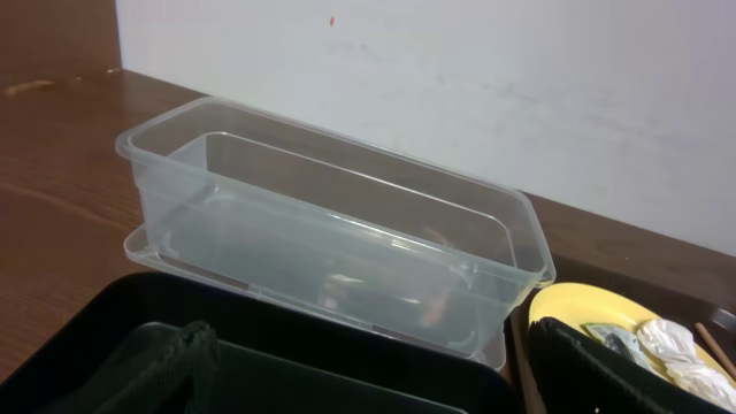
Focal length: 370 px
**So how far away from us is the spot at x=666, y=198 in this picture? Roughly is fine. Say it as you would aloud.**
Fifty-seven centimetres

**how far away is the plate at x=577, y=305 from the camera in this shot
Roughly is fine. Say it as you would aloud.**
Thirty-seven centimetres

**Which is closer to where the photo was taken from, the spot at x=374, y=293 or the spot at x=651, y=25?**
The spot at x=374, y=293

